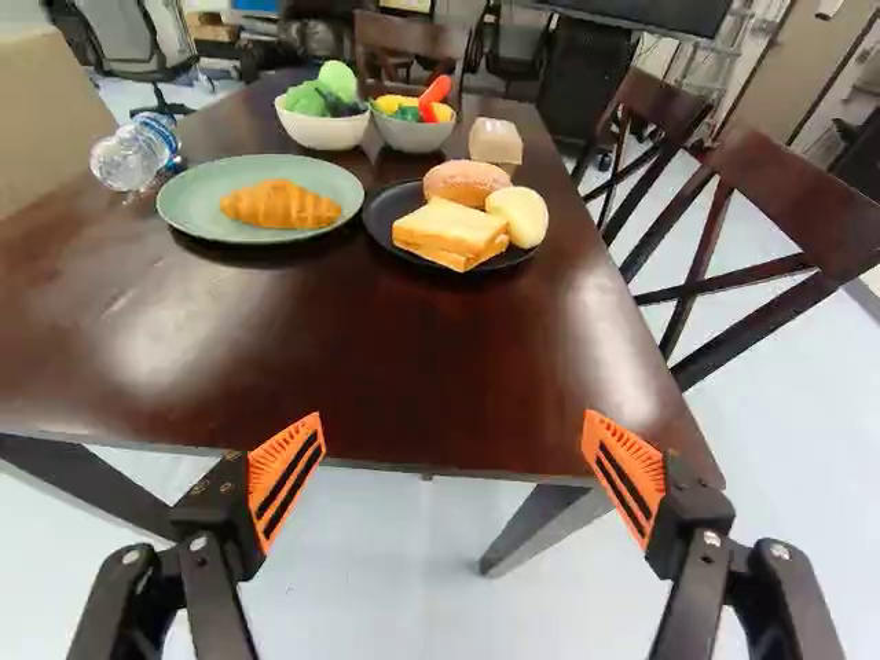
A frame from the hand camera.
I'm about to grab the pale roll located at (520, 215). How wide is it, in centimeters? 6 centimeters
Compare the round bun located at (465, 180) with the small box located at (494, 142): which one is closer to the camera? the round bun
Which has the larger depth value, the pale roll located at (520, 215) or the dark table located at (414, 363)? the pale roll
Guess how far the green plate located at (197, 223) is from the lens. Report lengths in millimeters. 392 millimeters
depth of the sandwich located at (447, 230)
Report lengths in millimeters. 373 millimeters
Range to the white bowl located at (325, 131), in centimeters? 56 centimeters
